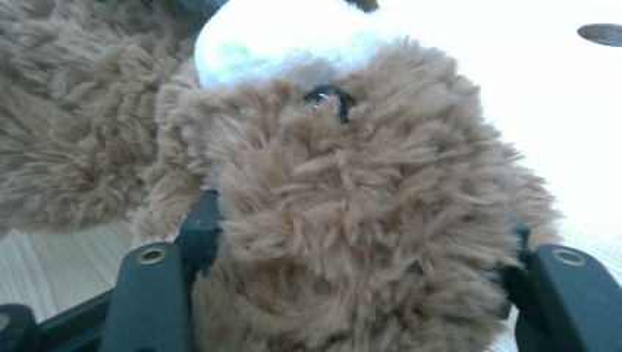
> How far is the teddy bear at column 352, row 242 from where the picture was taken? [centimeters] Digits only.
6.7
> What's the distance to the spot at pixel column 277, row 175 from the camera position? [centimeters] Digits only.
7.3
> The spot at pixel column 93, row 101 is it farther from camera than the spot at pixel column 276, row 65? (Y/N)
Y.
